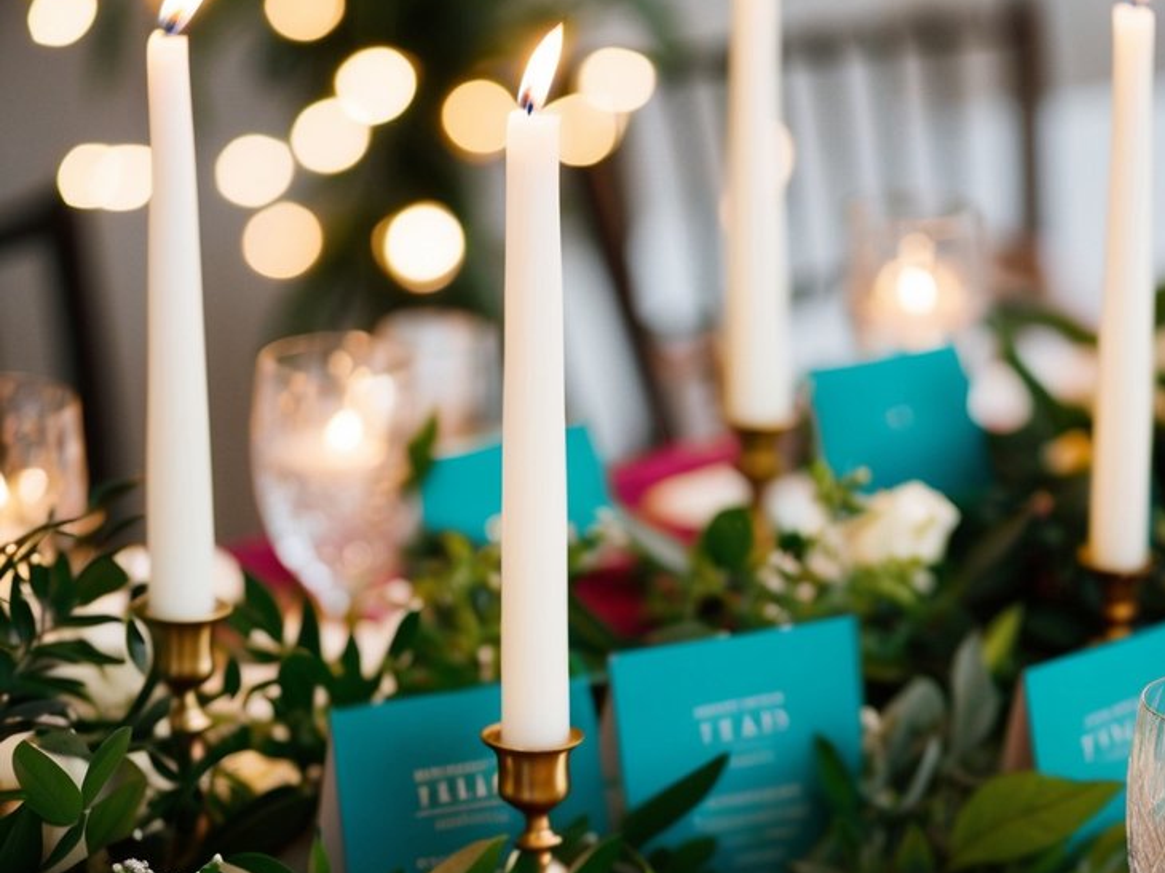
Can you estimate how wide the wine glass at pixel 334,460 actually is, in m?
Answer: about 0.080 metres
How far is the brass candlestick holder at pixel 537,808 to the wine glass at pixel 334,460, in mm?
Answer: about 510 millimetres
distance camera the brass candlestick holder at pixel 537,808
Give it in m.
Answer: about 1.187 metres
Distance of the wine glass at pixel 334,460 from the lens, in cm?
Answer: about 165.2 centimetres
